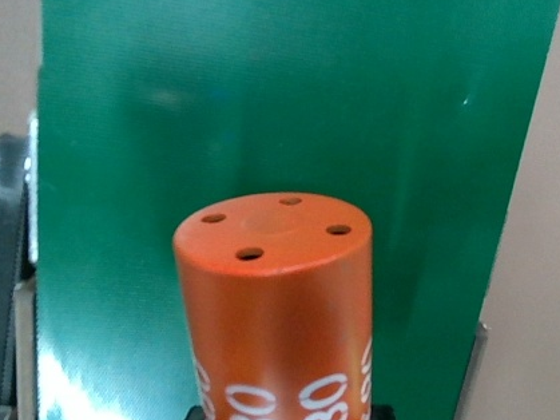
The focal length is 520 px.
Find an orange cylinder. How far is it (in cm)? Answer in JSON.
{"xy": [281, 365], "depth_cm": 10.7}
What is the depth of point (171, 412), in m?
0.18
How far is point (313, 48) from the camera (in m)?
0.15
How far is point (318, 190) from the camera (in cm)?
16.3
